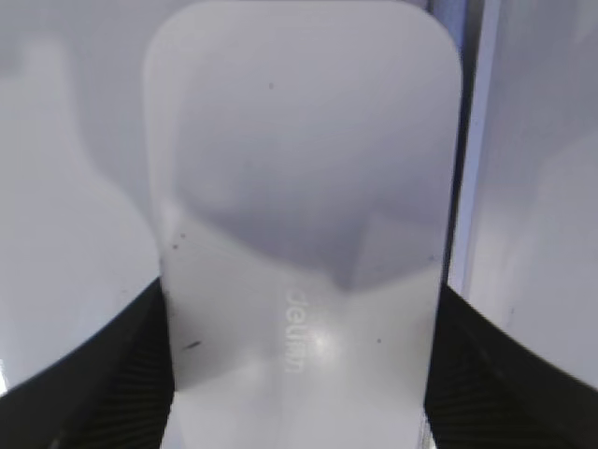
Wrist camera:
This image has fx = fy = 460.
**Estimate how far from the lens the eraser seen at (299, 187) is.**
Depth: 0.091 meters.

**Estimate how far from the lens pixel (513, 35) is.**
Depth: 0.126 meters.

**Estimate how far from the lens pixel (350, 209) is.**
Depth: 0.092 meters.

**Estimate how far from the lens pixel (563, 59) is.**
Depth: 0.131 meters.

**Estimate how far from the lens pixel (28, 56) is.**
Depth: 0.109 meters.

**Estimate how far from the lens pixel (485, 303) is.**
Depth: 0.162 meters.

